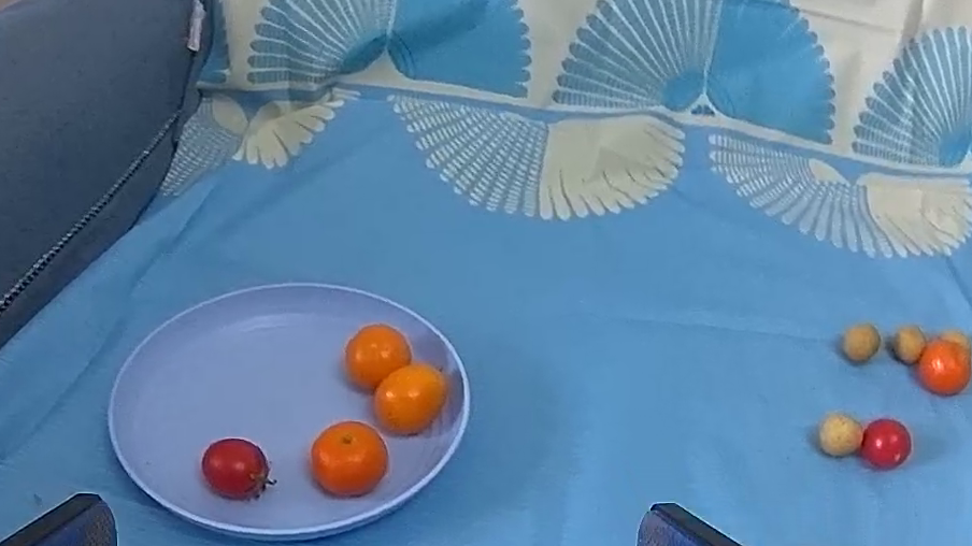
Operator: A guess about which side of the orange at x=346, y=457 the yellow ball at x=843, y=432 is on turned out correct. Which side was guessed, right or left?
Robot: Right.
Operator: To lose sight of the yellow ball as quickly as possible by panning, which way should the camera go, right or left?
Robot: Left.
